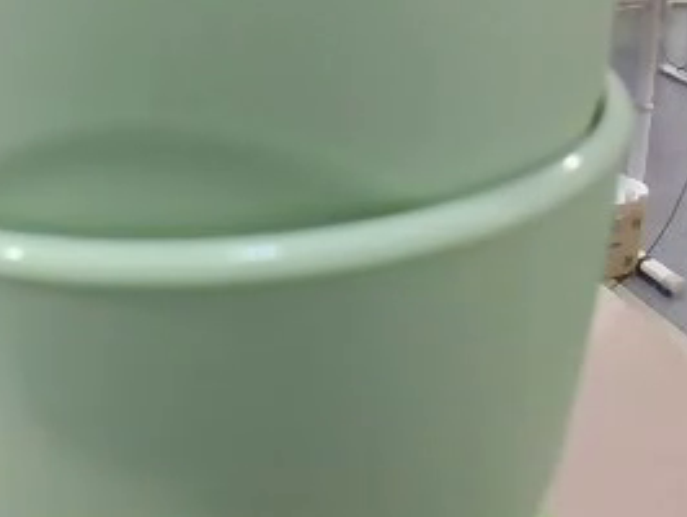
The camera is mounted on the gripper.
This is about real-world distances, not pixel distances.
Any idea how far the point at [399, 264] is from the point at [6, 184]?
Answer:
3.0 cm
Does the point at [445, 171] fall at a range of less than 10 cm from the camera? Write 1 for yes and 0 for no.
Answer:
1
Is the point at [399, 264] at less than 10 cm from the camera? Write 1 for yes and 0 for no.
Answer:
1
